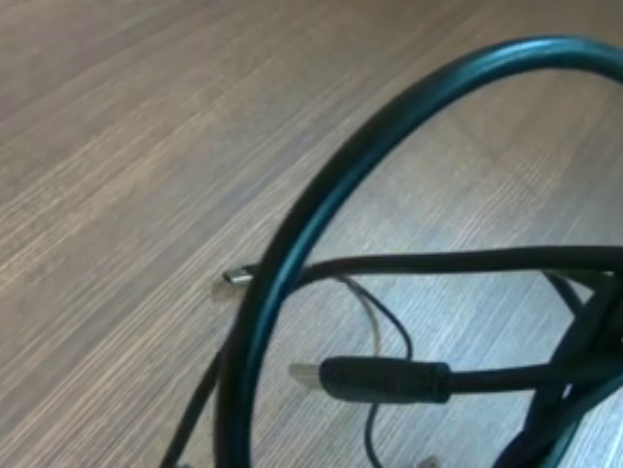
> The spot at pixel column 518, row 143 and the spot at pixel column 583, row 14: which is further from the camera?
spot at pixel column 583, row 14
> Does the spot at pixel column 583, row 212 appear closer to the camera than the spot at pixel column 417, row 460 in this picture? Yes or no?
no
> please estimate depth for the spot at pixel column 134, row 72
In metres, please. Number only.
0.456
> How far back from the lens is the spot at pixel column 337, row 328 in metres? Number only.
0.406
> distance from camera to the spot at pixel column 354, row 39 in metres? Number only.
0.537
